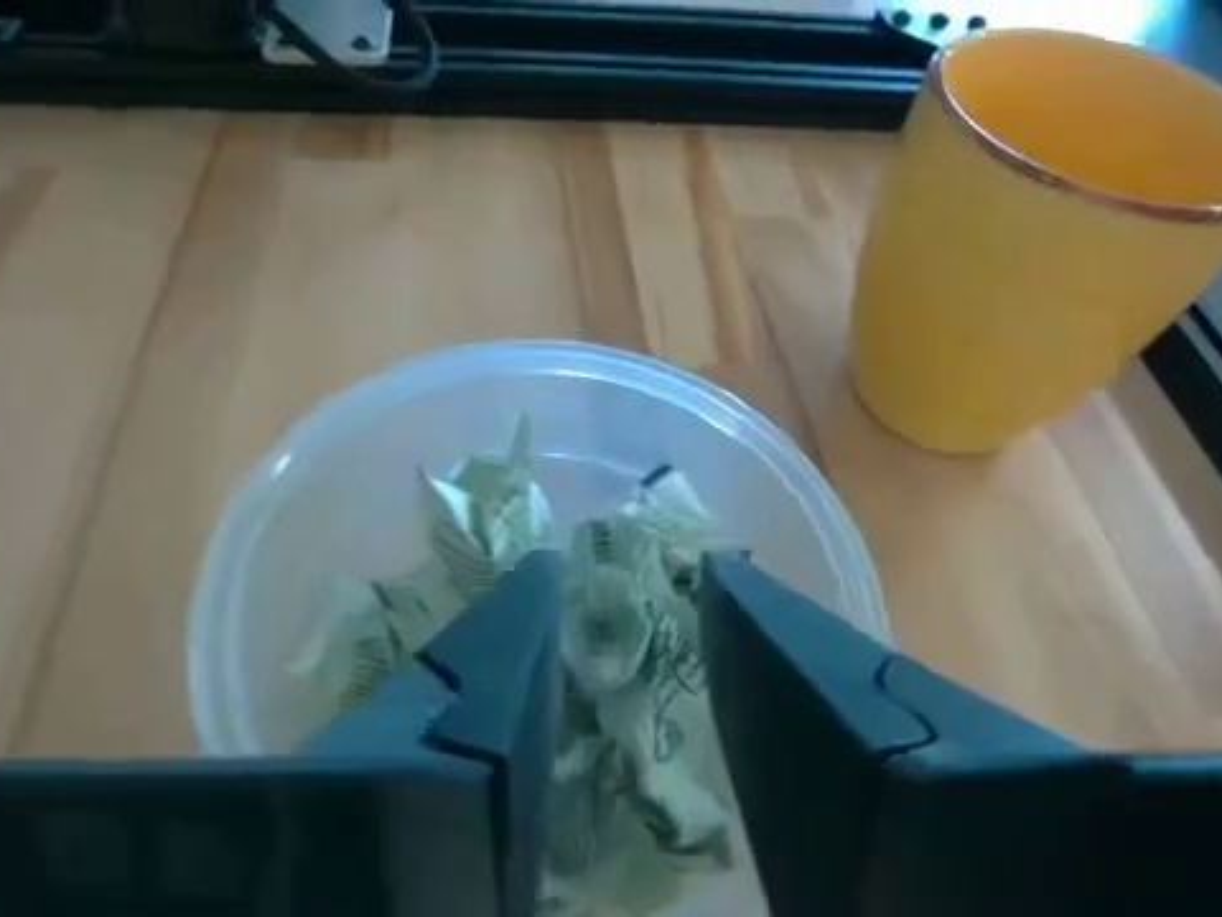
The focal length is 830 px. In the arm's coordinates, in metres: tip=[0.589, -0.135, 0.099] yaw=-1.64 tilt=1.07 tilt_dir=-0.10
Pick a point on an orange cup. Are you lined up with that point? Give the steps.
Orange cup: pixel (1047, 243)
Going straight down, the gripper lands at: (632, 674)
Offset right in the image ~ 0.100 m
Offset up in the image ~ 0.104 m
Image right, in the arm's axes = (cos(yaw), sin(yaw)) = (cos(-1.64), sin(-1.64)) = (-0.069, -0.998)
Image up, in the arm's axes = (-sin(yaw), cos(yaw)) = (0.998, -0.069)
Move = offset right * image right + offset up * image up = 0.100 * (-0.069, -0.998) + 0.104 * (0.998, -0.069) = (0.097, -0.107) m
Goal = tip + move = (0.589, -0.135) + (0.097, -0.107) = (0.686, -0.242) m
Distance to move = sqrt(0.097**2 + (-0.107)**2) = 0.144 m
Lined up (within 0.02 m)? 0.144 >= 0.02, so no
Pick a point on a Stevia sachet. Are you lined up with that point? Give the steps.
Stevia sachet: pixel (602, 625)
Going straight down, the gripper lands at: (632, 674)
Offset right in the image ~ -0.005 m
Offset up in the image ~ 0.010 m
Image right, in the arm's axes = (cos(yaw), sin(yaw)) = (cos(-1.64), sin(-1.64)) = (-0.069, -0.998)
Image up, in the arm's axes = (-sin(yaw), cos(yaw)) = (0.998, -0.069)
Move = offset right * image right + offset up * image up = -0.005 * (-0.069, -0.998) + 0.010 * (0.998, -0.069) = (0.010, 0.004) m
Goal = tip + move = (0.589, -0.135) + (0.010, 0.004) = (0.599, -0.131) m
Distance to move = sqrt(0.010**2 + 0.004**2) = 0.011 m
Lined up (within 0.02 m)? 0.011 < 0.02, so yes
